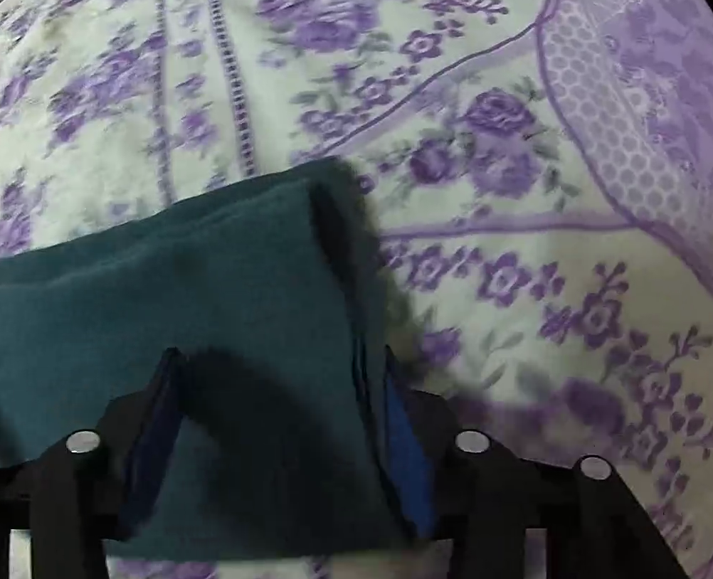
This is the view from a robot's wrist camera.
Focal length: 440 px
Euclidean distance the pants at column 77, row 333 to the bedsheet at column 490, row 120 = 6.1 in
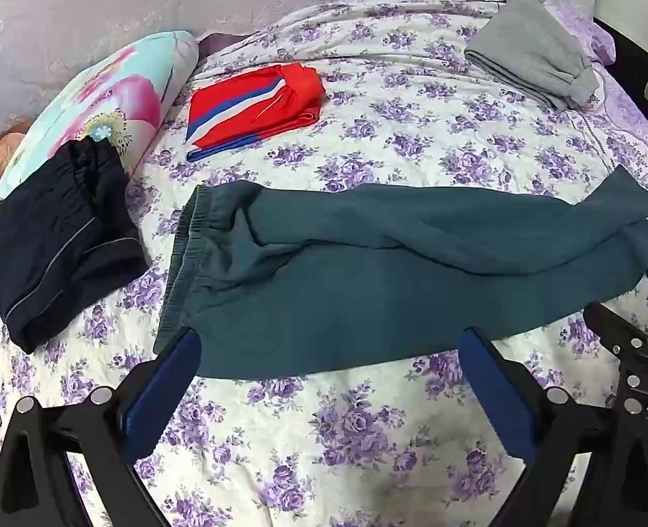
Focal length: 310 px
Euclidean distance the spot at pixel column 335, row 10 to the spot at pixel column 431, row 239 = 20.4 in
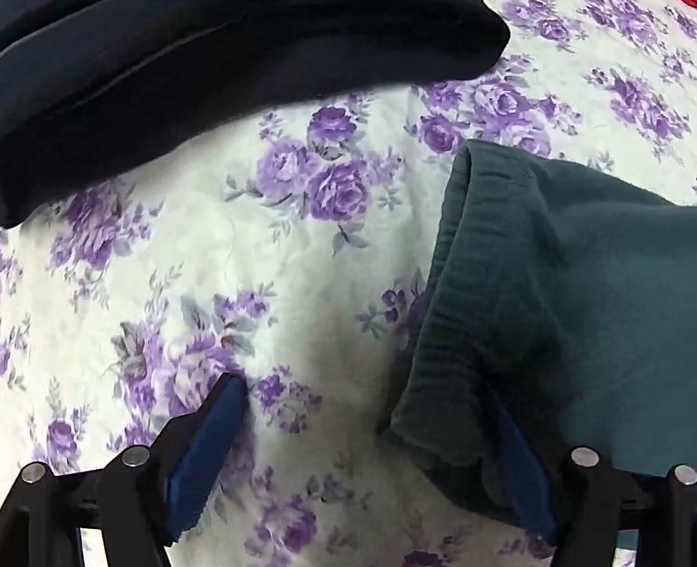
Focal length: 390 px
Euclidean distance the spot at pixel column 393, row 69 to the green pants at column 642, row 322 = 5.2 in
